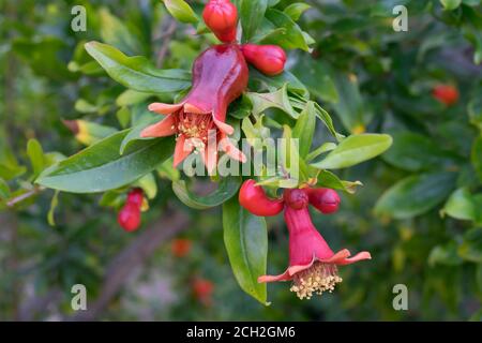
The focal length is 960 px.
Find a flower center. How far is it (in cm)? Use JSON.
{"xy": [315, 280], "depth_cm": 29.9}
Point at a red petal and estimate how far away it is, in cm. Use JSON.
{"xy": [161, 128], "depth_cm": 29.2}
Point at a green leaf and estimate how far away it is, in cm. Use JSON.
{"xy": [106, 165], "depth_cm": 31.0}
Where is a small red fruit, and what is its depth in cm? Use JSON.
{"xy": [266, 58], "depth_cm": 30.5}
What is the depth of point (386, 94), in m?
0.478
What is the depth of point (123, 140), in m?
0.301
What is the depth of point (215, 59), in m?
0.301
